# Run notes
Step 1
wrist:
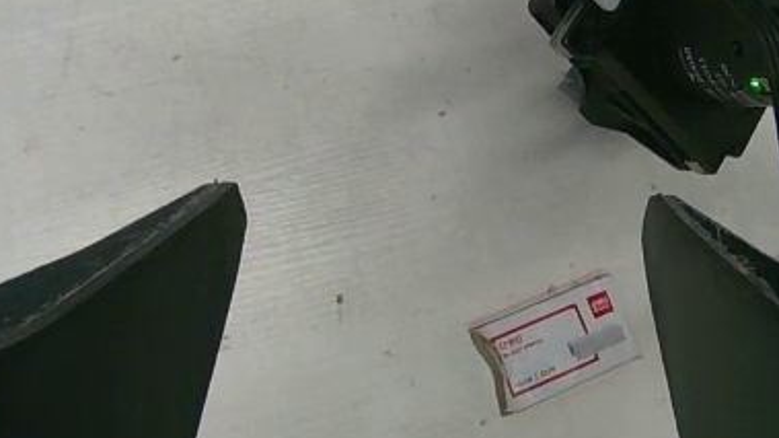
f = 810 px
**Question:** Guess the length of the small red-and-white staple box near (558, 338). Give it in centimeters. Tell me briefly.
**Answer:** It measures roughly 6.2 cm.

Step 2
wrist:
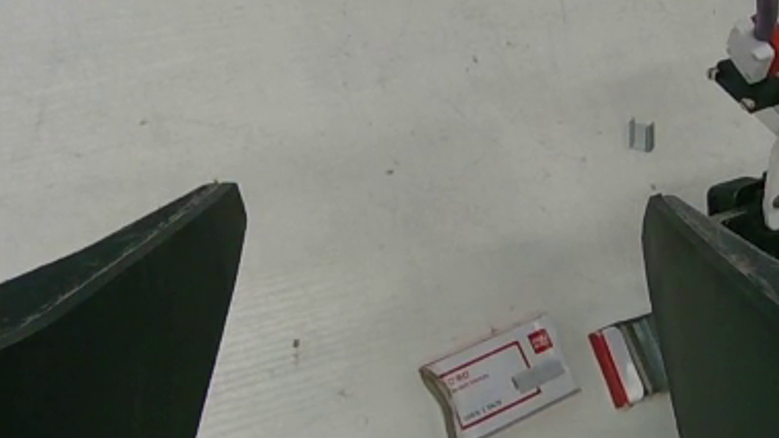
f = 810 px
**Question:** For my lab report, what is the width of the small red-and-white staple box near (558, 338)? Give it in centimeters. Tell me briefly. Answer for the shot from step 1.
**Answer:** Somewhere near 3.9 cm.

